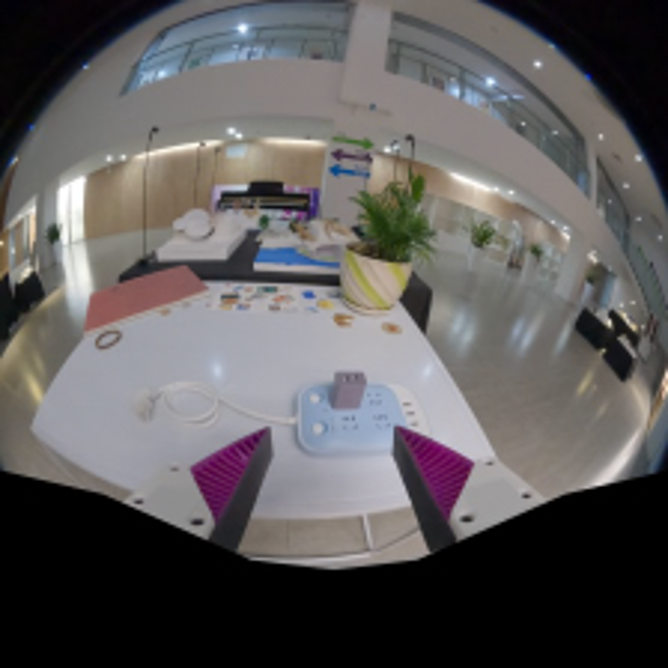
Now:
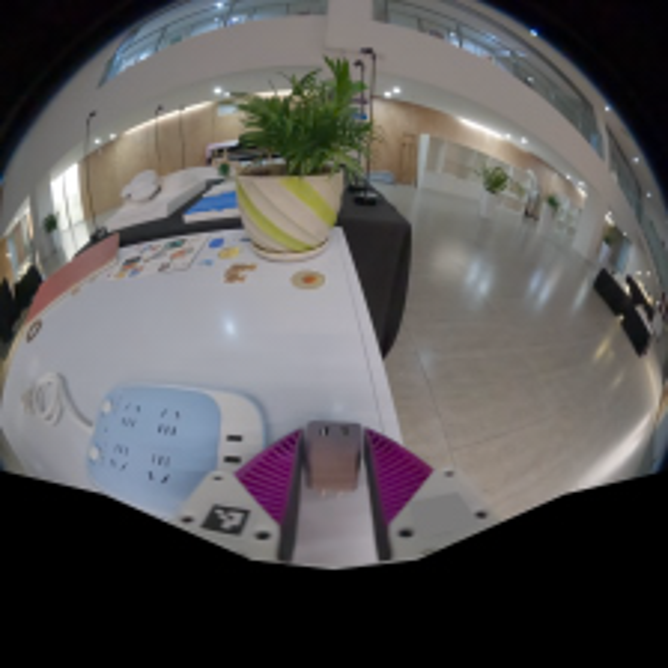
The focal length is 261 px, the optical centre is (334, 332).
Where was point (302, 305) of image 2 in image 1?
[397, 344]
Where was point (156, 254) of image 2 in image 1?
[255, 295]
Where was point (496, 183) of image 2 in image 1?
[483, 237]
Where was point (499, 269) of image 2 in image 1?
[485, 320]
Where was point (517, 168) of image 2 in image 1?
[503, 220]
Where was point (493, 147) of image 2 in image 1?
[481, 201]
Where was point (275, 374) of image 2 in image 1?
[403, 379]
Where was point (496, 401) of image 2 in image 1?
[488, 430]
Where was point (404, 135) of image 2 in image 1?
hidden
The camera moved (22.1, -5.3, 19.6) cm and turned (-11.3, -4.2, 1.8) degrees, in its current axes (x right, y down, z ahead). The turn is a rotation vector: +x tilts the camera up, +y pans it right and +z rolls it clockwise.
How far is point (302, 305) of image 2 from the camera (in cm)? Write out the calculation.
Match in image 1: (397, 344)
Lens distortion: small
Without the rotation = (397, 344) rotated by (11.3, 4.2, -1.8) degrees = (418, 290)
Parallax in x = 418 - 302 = 116 px
Pixels from centre = 418 - 334 = 84 px
Depth = (focal length × move right - pixels from centre × move ahead) / parallax = (261 × 22.1 - 84 × 19.6) / 116 = (5768.1 - 1646.4) / 116 = 4121.7 / 116 = 35.5 cm
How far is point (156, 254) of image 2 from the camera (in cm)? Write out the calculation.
Match in image 1: (255, 295)
Lens distortion: too large to triangulate
Estimated depth ≈ 44.7 cm
